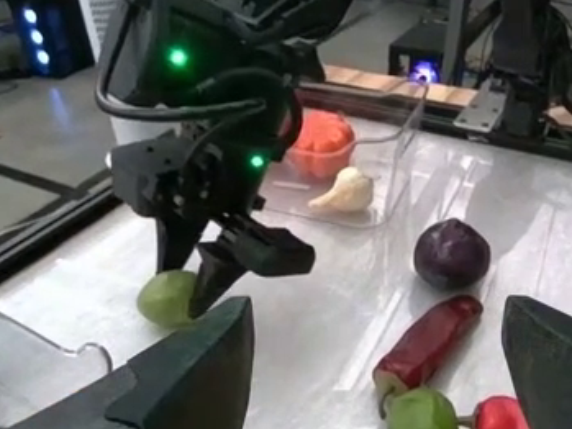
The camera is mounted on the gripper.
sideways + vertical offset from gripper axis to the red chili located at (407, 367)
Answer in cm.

right by 4.2, then down by 15.6

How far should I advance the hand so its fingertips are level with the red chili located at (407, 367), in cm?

21.3

